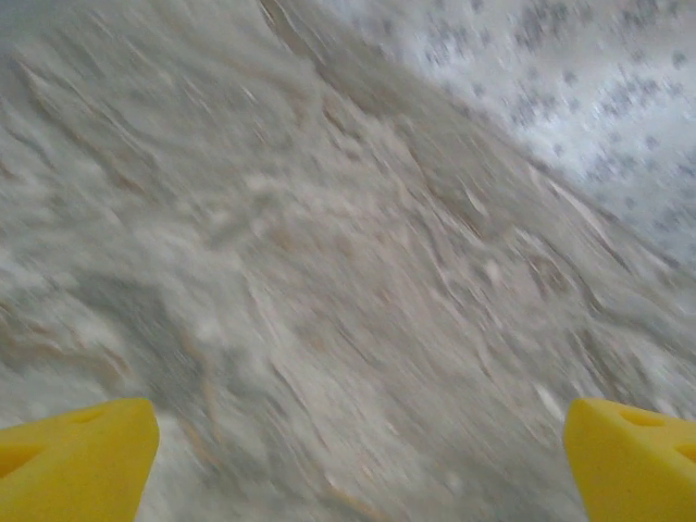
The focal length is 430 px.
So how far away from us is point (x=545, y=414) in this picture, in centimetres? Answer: 32.2 centimetres
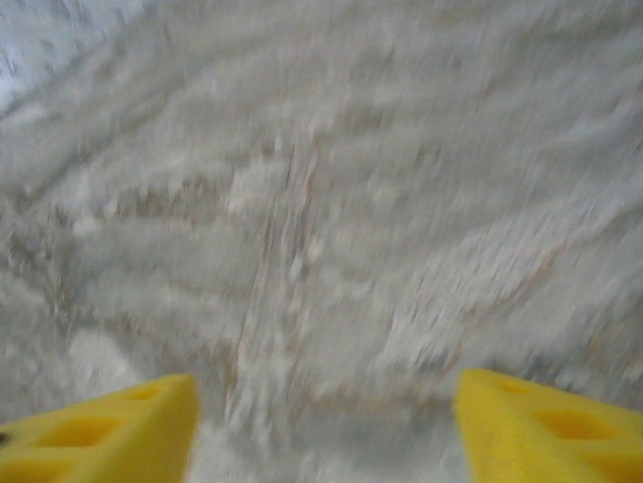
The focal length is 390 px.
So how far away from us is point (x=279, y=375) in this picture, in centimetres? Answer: 22.8 centimetres
